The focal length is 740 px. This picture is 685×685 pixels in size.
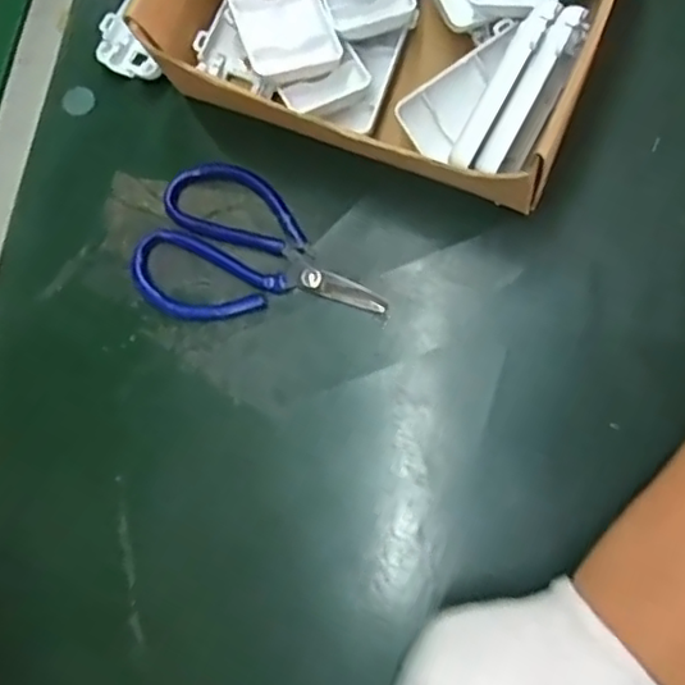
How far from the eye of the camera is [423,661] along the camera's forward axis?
30.0 centimetres

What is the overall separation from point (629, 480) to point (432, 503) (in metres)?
0.09

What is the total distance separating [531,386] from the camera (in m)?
0.36

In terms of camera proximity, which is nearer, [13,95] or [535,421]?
[535,421]

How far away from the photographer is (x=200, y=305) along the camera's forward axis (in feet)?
1.26

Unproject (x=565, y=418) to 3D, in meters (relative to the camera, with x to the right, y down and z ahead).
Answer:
(0.108, 0.035, 0.353)

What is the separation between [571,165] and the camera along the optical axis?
367mm

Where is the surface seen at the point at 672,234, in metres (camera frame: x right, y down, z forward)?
(0.167, -0.054, 0.351)

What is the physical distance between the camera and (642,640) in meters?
0.28

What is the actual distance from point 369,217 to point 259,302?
0.07m

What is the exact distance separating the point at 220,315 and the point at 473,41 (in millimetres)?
193

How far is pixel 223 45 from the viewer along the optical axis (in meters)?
0.39

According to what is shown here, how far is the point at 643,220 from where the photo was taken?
0.36 meters

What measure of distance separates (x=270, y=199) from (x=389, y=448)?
0.14 meters

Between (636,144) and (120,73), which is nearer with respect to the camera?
(636,144)

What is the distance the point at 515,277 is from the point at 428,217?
0.201 feet

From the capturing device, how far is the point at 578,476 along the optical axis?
350 millimetres

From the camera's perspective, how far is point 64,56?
41.9 cm

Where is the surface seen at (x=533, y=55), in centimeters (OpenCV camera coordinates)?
(8.8, -13.2, 31.5)

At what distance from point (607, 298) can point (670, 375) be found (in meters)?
0.05
